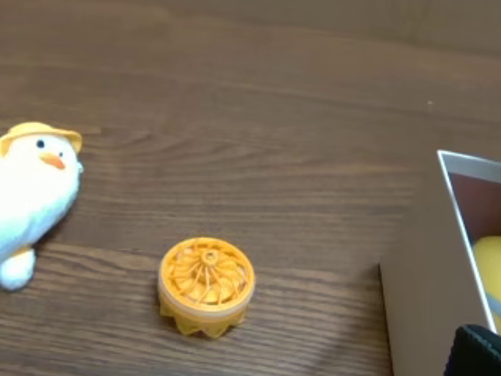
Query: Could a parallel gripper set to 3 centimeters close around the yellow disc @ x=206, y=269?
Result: No.
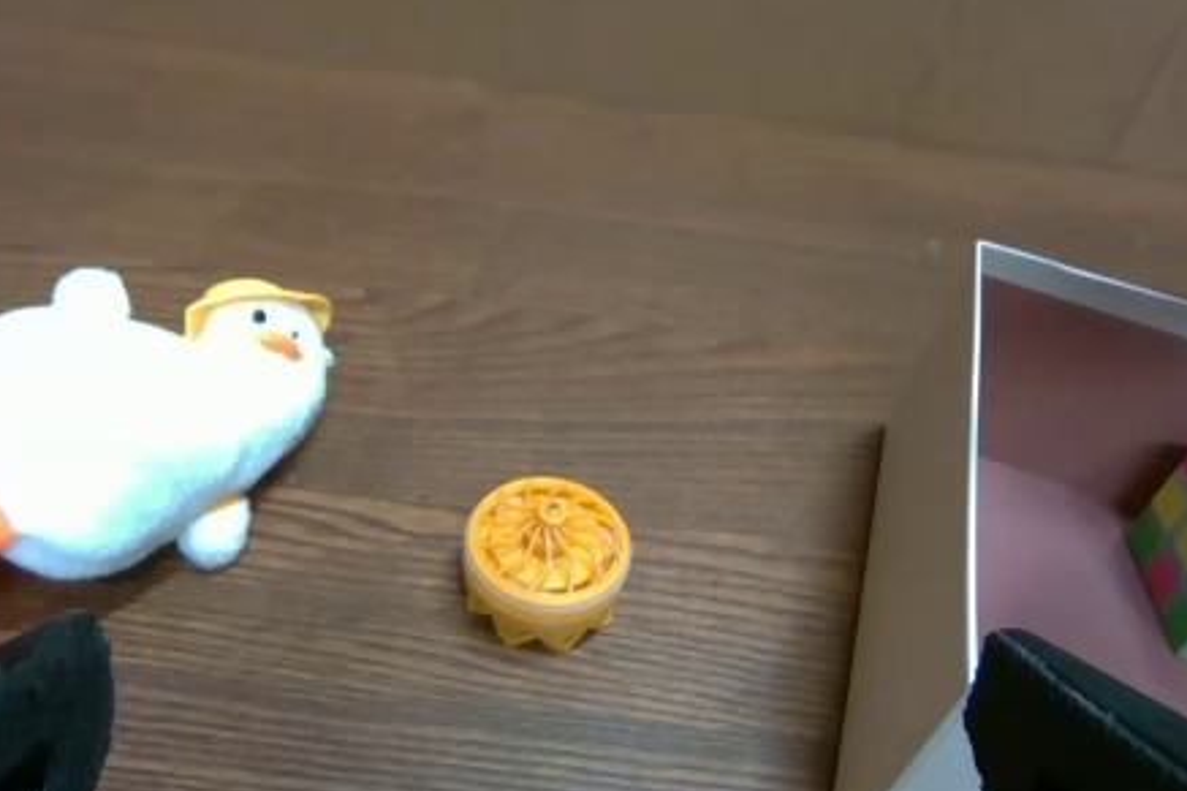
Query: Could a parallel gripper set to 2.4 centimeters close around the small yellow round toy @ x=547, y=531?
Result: No.
